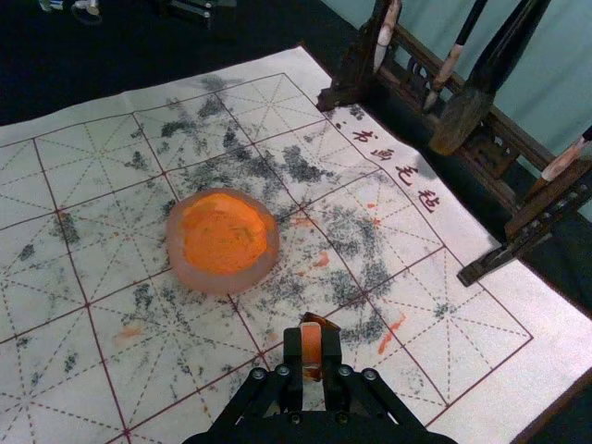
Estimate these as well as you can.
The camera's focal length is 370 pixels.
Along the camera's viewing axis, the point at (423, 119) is 359 millimetres out.
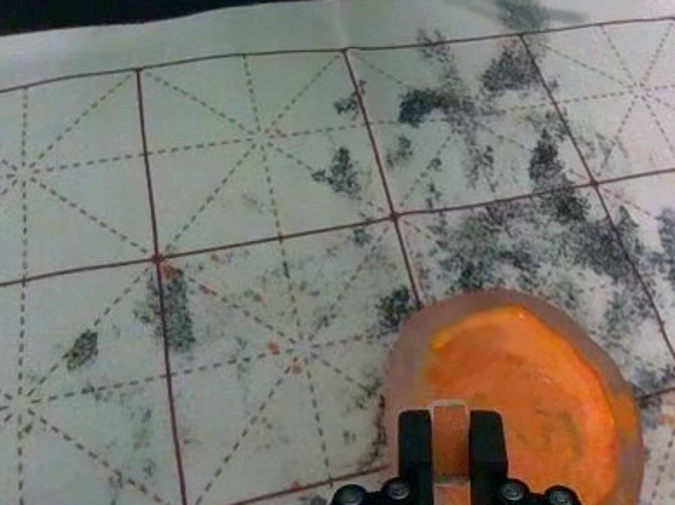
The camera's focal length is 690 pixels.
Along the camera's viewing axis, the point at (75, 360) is 262 millimetres out.
